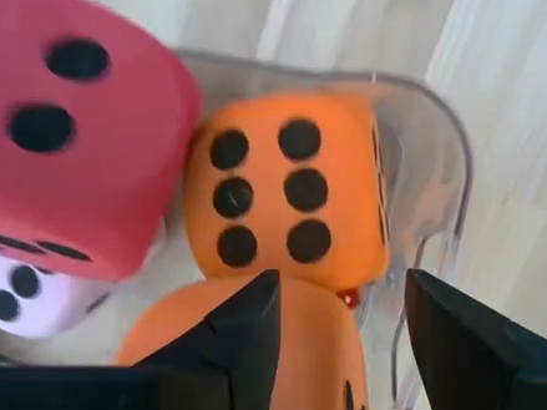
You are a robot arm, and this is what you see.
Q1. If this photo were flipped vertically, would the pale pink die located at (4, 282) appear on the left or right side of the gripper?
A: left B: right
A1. A: left

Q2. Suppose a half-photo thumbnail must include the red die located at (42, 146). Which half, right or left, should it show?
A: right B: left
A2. B: left

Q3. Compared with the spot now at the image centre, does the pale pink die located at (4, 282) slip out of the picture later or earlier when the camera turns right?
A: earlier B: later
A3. A: earlier

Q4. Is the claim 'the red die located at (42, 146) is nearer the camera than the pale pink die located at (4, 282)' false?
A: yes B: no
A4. B: no

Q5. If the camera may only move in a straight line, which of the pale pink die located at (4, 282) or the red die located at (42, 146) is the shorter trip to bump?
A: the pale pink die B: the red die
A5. B: the red die

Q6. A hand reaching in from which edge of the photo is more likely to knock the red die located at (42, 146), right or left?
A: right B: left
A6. B: left

